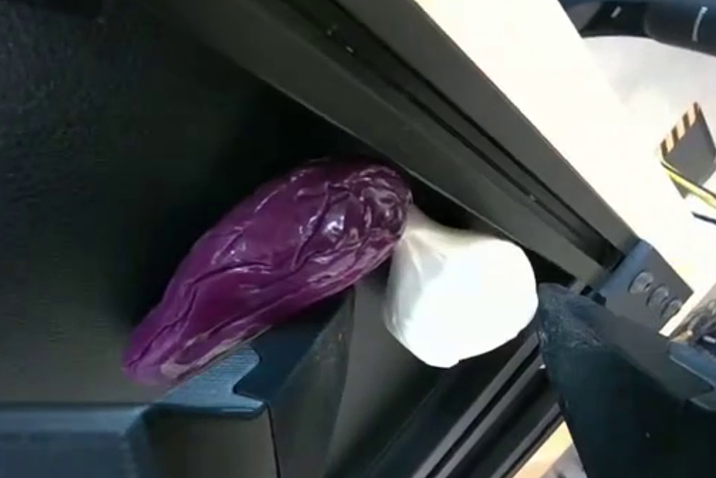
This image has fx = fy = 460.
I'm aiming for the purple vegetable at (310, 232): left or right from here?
left
